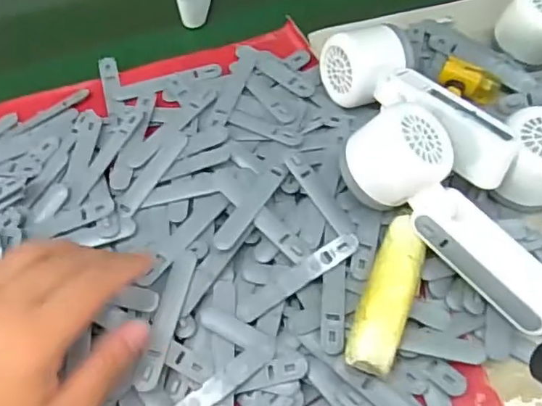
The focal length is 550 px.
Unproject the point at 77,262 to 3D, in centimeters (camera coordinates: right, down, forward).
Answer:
(-11.2, 3.5, 31.5)

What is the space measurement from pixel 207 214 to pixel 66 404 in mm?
164

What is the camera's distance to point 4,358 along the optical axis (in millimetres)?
265

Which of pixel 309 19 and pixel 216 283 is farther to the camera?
pixel 309 19

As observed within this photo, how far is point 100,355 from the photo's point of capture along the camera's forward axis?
0.300m

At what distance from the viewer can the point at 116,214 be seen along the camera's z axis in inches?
15.53

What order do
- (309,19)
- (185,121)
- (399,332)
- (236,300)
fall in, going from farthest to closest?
(309,19), (185,121), (236,300), (399,332)

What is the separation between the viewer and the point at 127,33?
588 mm

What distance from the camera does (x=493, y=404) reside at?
0.339 metres

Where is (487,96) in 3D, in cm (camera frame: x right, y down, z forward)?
(17.6, -8.7, 44.9)

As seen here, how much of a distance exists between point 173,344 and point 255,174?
13.8 centimetres

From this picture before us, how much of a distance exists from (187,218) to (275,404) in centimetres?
14.4

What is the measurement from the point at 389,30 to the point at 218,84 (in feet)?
0.471

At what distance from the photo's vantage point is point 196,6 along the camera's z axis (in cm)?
52.4

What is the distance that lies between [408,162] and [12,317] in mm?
244

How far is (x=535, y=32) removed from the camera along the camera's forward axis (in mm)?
433

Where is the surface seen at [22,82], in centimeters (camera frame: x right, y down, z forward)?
(-25.4, -12.4, 55.5)

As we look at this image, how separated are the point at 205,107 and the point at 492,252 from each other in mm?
240

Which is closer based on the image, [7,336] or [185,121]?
[7,336]

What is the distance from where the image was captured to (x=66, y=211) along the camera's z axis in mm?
404

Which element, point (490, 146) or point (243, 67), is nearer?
point (490, 146)

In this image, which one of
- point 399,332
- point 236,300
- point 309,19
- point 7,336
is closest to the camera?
point 7,336

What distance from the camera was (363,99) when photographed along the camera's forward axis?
42.3cm
